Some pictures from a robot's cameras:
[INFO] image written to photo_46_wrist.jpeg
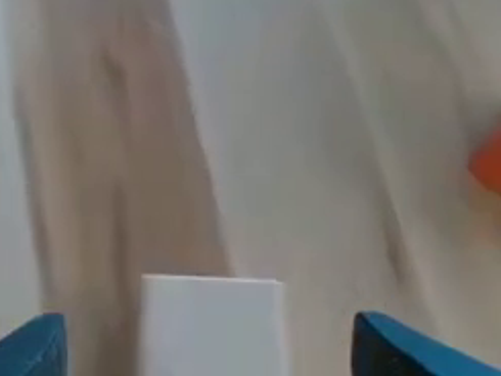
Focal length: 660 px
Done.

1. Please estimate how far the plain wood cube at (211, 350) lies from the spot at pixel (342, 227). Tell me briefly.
About 0.050 m apart.
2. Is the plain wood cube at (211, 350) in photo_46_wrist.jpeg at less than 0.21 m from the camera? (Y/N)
Y
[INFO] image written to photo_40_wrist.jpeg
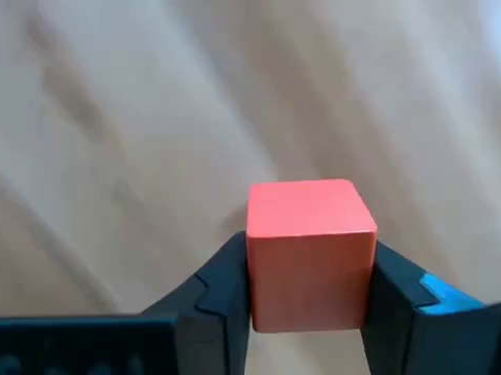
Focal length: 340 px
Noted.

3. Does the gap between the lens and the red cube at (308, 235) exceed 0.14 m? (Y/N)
N
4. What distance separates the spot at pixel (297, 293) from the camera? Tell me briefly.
It's roughly 0.080 m from the lens.
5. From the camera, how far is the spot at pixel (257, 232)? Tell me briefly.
It's about 0.076 m away.
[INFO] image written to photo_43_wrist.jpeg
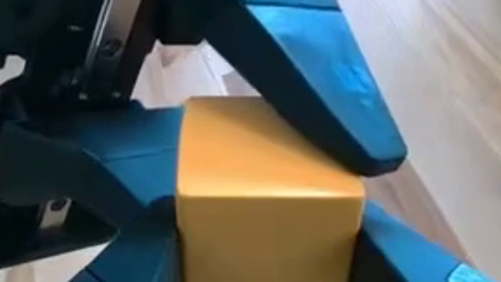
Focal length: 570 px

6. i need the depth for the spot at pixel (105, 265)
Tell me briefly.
It's about 0.075 m away.
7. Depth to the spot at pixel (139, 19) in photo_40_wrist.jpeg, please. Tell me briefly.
Roughly 0.133 m from the viewpoint.
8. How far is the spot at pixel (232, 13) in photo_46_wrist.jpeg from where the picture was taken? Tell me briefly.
The spot at pixel (232, 13) in photo_46_wrist.jpeg sits about 0.187 m away.
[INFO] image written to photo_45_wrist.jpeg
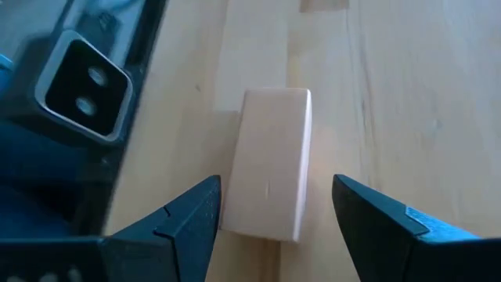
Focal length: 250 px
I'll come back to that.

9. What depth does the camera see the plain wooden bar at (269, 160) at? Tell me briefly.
Close to 0.099 m.
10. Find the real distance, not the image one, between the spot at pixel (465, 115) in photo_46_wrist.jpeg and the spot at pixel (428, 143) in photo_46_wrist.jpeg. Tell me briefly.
~0.015 m
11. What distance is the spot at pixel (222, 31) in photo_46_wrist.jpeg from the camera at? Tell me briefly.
It's about 0.183 m away.
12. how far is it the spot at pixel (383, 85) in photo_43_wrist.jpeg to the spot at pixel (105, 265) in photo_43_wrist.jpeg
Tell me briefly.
About 0.333 m, straight-line.
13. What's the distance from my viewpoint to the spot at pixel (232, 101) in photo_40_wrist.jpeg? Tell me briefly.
Depth: 0.140 m.
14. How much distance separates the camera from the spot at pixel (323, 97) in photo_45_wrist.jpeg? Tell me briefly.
Estimated at 0.135 m.
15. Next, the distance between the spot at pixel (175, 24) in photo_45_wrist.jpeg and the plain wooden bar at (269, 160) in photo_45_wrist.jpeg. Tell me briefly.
Roughly 0.139 m in a straight line.
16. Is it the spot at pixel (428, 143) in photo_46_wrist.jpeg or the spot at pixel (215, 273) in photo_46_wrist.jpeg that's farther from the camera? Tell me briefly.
The spot at pixel (428, 143) in photo_46_wrist.jpeg is farther.
